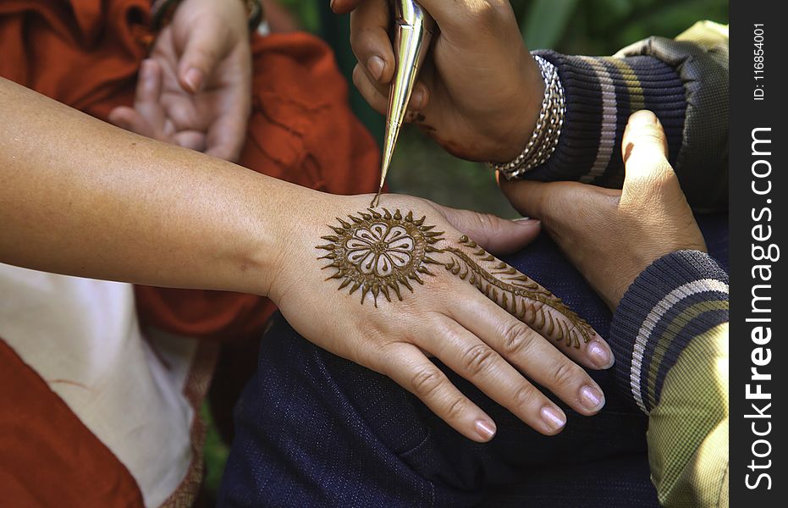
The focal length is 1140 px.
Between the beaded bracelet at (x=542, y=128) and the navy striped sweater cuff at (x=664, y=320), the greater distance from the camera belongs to the beaded bracelet.
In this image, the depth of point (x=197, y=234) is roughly 52.6 cm.
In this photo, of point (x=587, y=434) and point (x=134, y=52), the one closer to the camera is point (x=587, y=434).
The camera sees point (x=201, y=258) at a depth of 53.2 cm.
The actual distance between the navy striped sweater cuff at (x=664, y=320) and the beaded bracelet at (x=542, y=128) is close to 14.0 cm.
